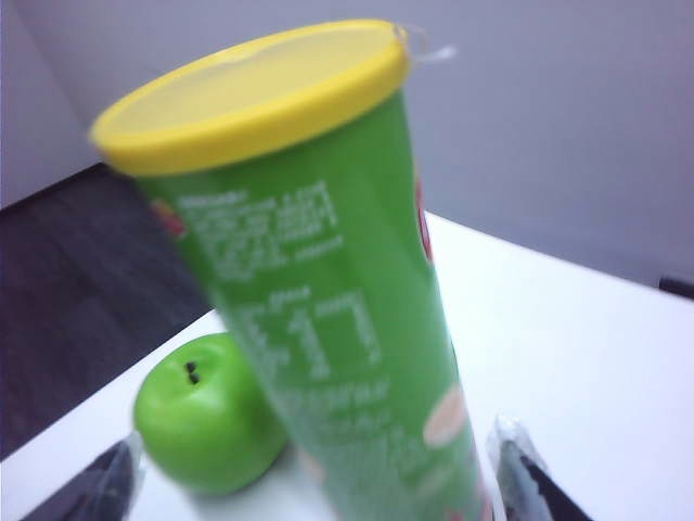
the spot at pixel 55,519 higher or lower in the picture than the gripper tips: lower
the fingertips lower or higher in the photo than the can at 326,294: lower
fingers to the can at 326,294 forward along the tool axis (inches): 1.2
